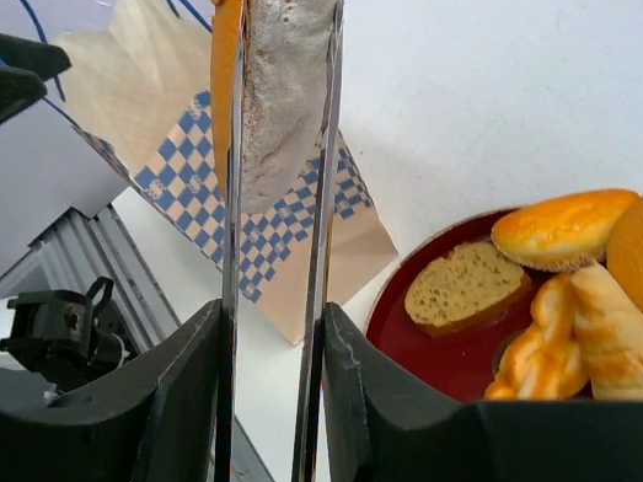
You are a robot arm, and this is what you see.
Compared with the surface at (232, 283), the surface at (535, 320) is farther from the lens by 28.0 centimetres.
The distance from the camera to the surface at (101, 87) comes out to 47.6 centimetres.
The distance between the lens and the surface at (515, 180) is 51.7 centimetres.
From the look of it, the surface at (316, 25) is 13.1 centimetres from the camera.
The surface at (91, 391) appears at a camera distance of 7.7 centimetres.
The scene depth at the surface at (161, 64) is 47.2 centimetres.
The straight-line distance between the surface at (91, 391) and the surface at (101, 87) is 47.4 centimetres.
